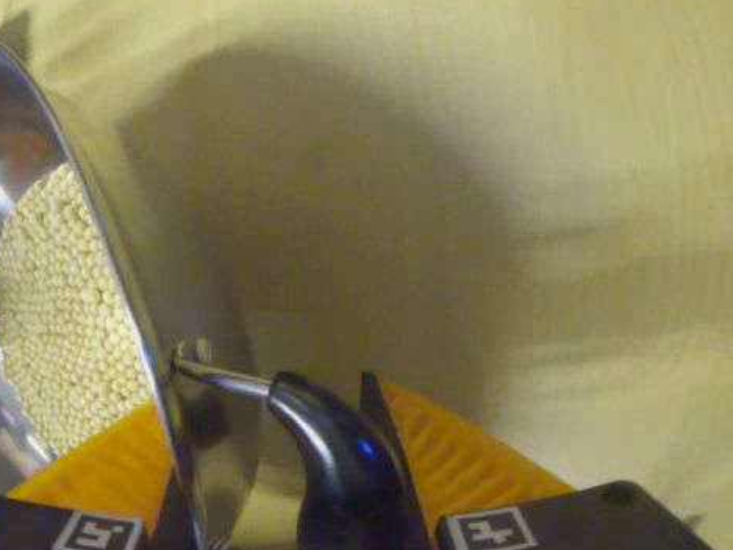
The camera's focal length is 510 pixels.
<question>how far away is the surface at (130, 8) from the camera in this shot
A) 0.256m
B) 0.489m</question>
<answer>A</answer>
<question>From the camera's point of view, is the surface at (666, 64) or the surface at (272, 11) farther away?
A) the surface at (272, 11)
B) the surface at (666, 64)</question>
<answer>A</answer>
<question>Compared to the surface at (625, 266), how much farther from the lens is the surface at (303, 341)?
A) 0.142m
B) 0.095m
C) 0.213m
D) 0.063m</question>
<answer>D</answer>
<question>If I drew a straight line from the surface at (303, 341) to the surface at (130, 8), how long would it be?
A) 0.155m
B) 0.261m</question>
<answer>B</answer>
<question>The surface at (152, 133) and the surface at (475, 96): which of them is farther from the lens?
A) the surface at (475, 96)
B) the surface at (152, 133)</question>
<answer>B</answer>
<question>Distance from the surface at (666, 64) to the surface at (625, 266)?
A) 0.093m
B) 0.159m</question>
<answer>A</answer>
